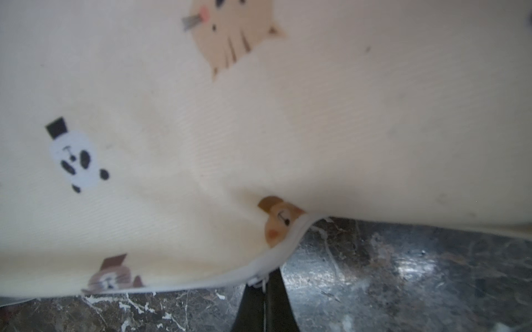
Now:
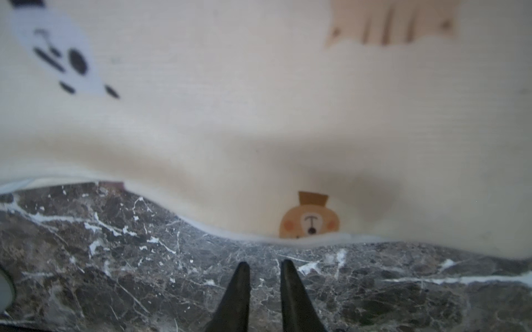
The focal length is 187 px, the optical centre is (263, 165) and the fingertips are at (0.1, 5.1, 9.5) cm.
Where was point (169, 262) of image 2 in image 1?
out of view
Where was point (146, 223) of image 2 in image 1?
[162, 298]
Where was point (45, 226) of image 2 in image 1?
[94, 308]
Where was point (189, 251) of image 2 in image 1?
[196, 327]
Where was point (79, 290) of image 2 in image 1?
out of view
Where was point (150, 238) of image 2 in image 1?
[165, 314]
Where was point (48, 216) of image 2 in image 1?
[97, 298]
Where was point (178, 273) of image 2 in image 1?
out of view
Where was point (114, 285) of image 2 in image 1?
out of view
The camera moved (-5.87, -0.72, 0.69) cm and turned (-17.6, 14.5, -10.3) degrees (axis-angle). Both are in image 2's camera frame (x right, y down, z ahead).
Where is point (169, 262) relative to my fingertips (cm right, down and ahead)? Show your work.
In image 1: out of view, so can't triangulate
Depth by eye ≈ 18.5 cm
Right of the camera ≈ -9.4 cm
Down from the camera ≈ 9.0 cm
From the fingertips = (right, down, depth) - fingertips = (-9.4, 9.0, 18.5) - (0.1, 5.1, 9.5) = (-9.5, 3.9, 9.0) cm
Would the fingertips close on that exact spot? no
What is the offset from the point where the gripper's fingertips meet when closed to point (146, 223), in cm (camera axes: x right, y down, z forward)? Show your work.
In image 1: (162, 298)
Lens distortion: small
With the camera's turn undone = (162, 298) rotated by (17.6, -14.5, 10.3) degrees = (93, 218)
Parallax in x = 93 - 146 = -53 px
Pixels from centre = 93 - 263 = -170 px
Depth = (focal length * move right - pixels from centre * move ahead) / parallax = (187 * (-5.87) - (-170) * 0.69) / (-53) = (-1097.69 - (-117.3)) / (-53) = -980.39 / (-53) = 18.5 cm
Right of the camera ≈ -11.6 cm
Down from the camera ≈ 5.3 cm
From the fingertips = (right, down, depth) - fingertips = (-11.6, 5.3, 18.5) - (0.1, 5.1, 9.5) = (-11.7, 0.2, 9.0) cm
Would the fingertips close on that exact spot? no
